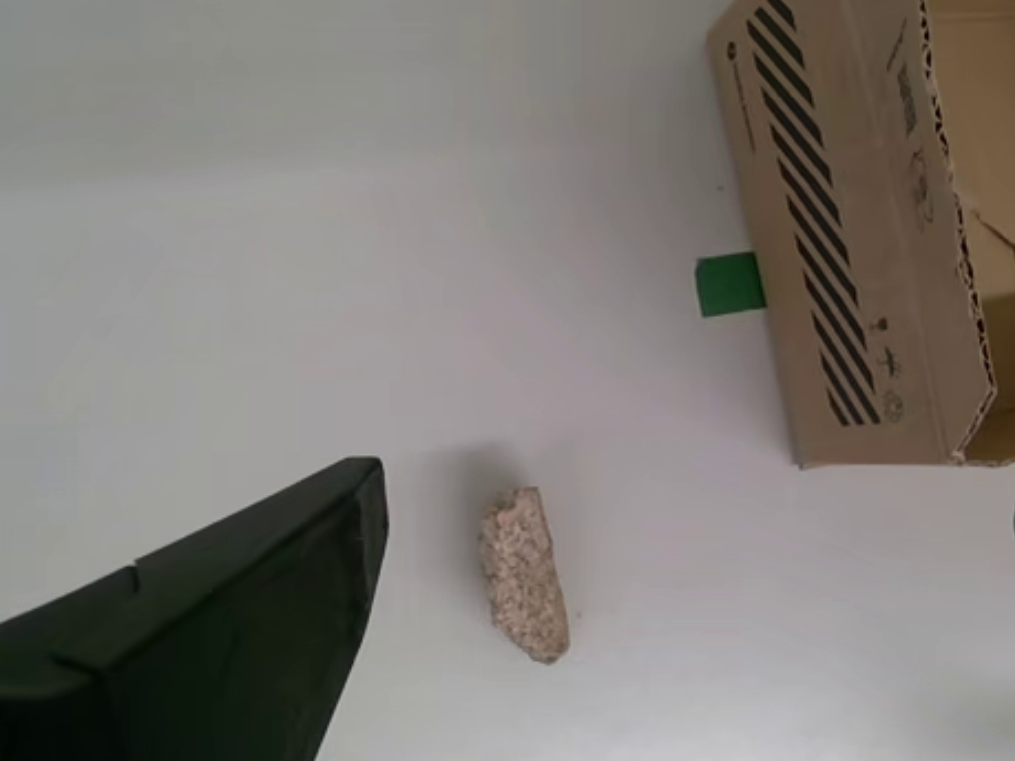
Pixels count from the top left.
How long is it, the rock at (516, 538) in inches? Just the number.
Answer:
2.4
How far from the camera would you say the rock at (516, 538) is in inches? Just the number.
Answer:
11.8
